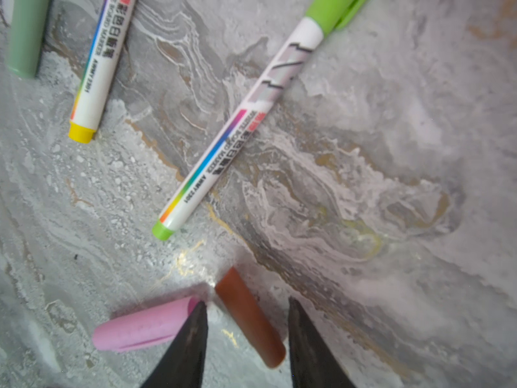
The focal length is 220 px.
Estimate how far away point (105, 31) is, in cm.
9.2
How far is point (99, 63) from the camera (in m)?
0.094
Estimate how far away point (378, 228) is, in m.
0.086
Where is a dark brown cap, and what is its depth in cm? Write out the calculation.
Location: (249, 319)
Endpoints: (239, 327), (262, 311)
Span in pixels = √((262 − 239)² + (327 − 311)²) = 28 px
Real span ≈ 1.2 cm
Depth = focal length × real span ÷ span in pixels = 220 × 1.2 ÷ 28 = 9.4 cm
